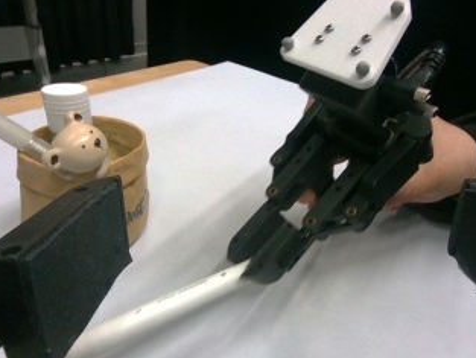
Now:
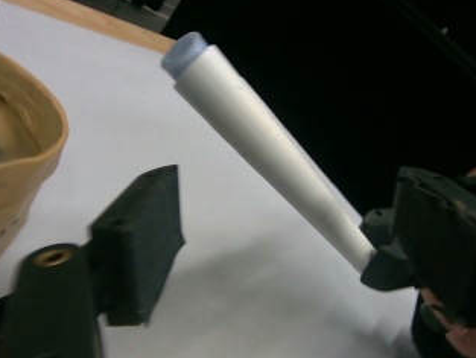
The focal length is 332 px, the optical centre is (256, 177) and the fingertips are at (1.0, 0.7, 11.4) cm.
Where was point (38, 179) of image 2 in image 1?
[144, 160]
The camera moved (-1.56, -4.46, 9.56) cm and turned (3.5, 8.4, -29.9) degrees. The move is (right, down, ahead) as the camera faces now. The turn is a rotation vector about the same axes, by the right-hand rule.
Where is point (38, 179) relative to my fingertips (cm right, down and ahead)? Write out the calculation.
Match in image 1: (144, 160)
Lens distortion: small
Corrected for the turn = (144, 160) rotated by (-3.5, -8.4, 29.9) degrees = (110, 110)
Parallax in x = 110 - 38 = 72 px
Pixels from centre = 110 - 256 = -146 px
Depth = (focal length × move right - pixels from centre × move ahead) / parallax = (332 × (-1.56) - (-146) × 9.56) / 72 = (-517.92 - (-1395.76)) / 72 = 877.84 / 72 = 12.2 cm
Right of the camera = (x - centre x) × depth / focal length = (38 - 256) × 12.2 / 332 = -8.0 cm
Down from the camera = (y - centre y) × depth / focal length = (179 - 177) × 12.2 / 332 = 0.1 cm
From the fingertips = (right, down, depth) - fingertips = (-8.0, 0.1, 12.2) - (1.0, 0.7, 11.4) = (-9.0, -0.6, 0.8) cm
If I closed now, would that point be between the fingertips? no
